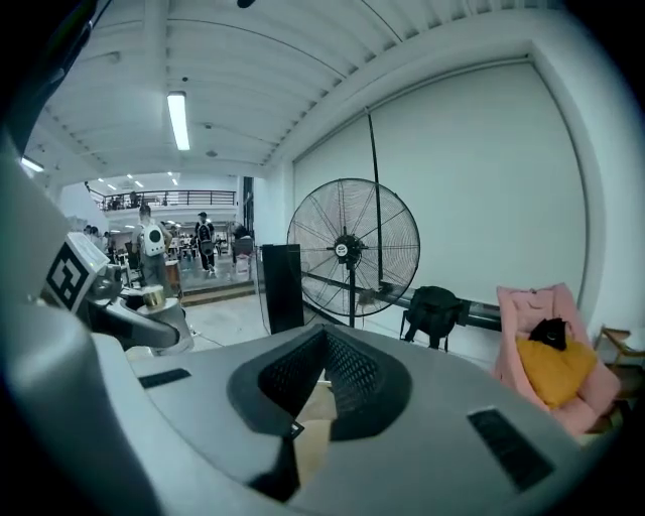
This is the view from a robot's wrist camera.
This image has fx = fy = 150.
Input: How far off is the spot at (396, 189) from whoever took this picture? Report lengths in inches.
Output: 52.8 in
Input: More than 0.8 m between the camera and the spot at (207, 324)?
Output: yes
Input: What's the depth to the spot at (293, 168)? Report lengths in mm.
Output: 2792 mm
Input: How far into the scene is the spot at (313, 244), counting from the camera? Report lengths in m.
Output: 0.941 m
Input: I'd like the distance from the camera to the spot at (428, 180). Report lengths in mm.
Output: 1089 mm
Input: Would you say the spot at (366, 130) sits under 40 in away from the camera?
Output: no
